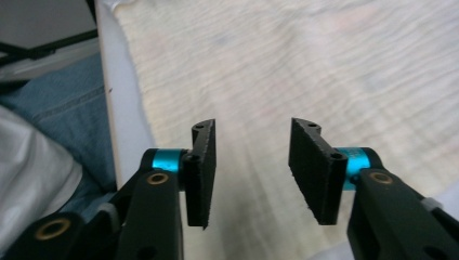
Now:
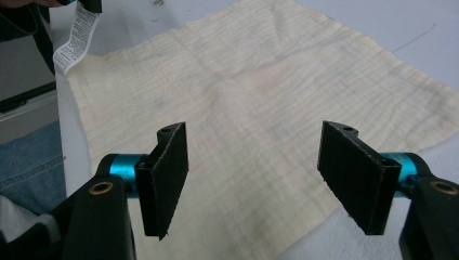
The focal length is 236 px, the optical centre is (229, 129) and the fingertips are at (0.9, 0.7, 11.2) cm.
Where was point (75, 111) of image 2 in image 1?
[122, 40]
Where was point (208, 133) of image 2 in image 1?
[282, 76]
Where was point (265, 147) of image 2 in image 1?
[357, 98]
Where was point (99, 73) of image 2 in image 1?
[148, 4]
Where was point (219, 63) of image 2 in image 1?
[292, 1]
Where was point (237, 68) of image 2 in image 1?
[316, 7]
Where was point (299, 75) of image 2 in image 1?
[397, 19]
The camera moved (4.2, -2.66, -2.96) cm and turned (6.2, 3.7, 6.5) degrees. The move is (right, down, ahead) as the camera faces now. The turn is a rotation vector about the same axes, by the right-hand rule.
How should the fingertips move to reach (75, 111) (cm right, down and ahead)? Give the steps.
In image 1: (122, 40)
Lens distortion: small
Corrected for the turn = (122, 40) rotated by (-6.2, -3.7, -6.5) degrees = (99, 79)
Shift in y = 79 - 111 = -32 px
Pixels from centre = 79 - 129 = -50 px
Depth = (focal length * move down - pixels from centre * move ahead) / shift = (236 * (-2.66) - (-50) * (-2.96)) / (-32) = (-627.76 - 148) / (-32) = -775.76 / (-32) = 24.2 cm
Right of the camera = (x - centre x) * depth / focal length = (75 - 229) * 24.2 / 236 = -15.8 cm
Down from the camera = (y - centre y) * depth / focal length = (111 - 129) * 24.2 / 236 = -1.8 cm
From the fingertips = (right, down, depth) - fingertips = (-15.8, -1.8, 24.2) - (0.9, 0.7, 11.2) = (-16.7, -2.5, 13.0) cm
If I closed now, would that point be between the fingertips? no
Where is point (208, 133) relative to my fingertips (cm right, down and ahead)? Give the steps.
In image 1: (282, 76)
Lens distortion: small
Corrected for the turn = (282, 76) rotated by (-6.2, -3.7, -6.5) degrees = (261, 98)
Shift in x = 261 - 208 = 53 px
Pixels from centre = 261 - 229 = 32 px
Depth = (focal length * move right - pixels from centre * move ahead) / shift = (236 * 4.2 - 32 * (-2.96)) / 53 = (991.2 - (-94.72)) / 53 = 1085.92 / 53 = 20.5 cm
Right of the camera = (x - centre x) * depth / focal length = (208 - 229) * 20.5 / 236 = -1.8 cm
Down from the camera = (y - centre y) * depth / focal length = (133 - 129) * 20.5 / 236 = 0.3 cm
From the fingertips = (right, down, depth) - fingertips = (-1.8, 0.3, 20.5) - (0.9, 0.7, 11.2) = (-2.7, -0.4, 9.3) cm
If I closed now, would that point be between the fingertips? no
